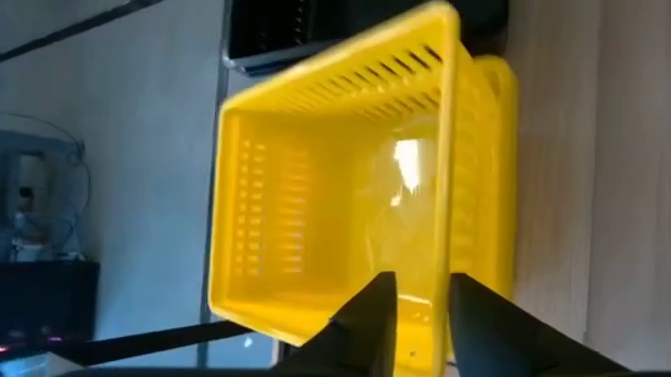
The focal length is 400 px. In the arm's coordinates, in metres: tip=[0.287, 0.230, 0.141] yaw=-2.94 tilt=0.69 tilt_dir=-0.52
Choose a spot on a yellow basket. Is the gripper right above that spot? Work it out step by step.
Yellow basket: pixel (364, 189)
Where the gripper would land: (544, 273)
Error right in the image ≈ -0.115 m
Error up in the image ≈ 0.058 m
Image right, in the arm's axes = (cos(yaw), sin(yaw)) = (cos(-2.94), sin(-2.94)) = (-0.980, -0.200)
Image up, in the arm's axes = (-sin(yaw), cos(yaw)) = (0.200, -0.980)
Move = error right × image right + error up × image up = -0.115 × (-0.980, -0.200) + 0.058 × (0.200, -0.980) = (0.124, -0.034) m
New position = tip + move = (0.287, 0.230) + (0.124, -0.034) = (0.411, 0.196) m
Distance to move = √(0.124² + (-0.034)²) = 0.129 m
Lined up (within 0.02 m)? 0.129 ≥ 0.02, so no
